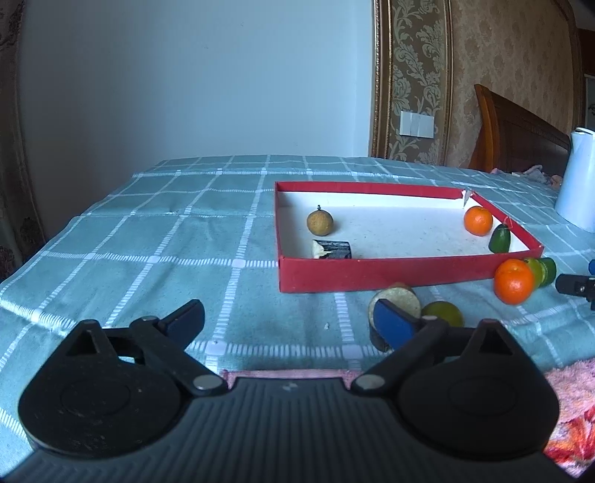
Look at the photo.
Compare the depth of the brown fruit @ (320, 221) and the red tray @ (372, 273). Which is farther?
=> brown fruit
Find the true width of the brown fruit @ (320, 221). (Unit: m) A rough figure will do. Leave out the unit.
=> 0.03
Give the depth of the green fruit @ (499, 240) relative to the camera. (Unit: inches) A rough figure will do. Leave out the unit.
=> 11
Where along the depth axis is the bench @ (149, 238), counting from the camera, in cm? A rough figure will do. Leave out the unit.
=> 30
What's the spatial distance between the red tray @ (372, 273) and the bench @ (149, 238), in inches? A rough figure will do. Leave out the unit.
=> 10
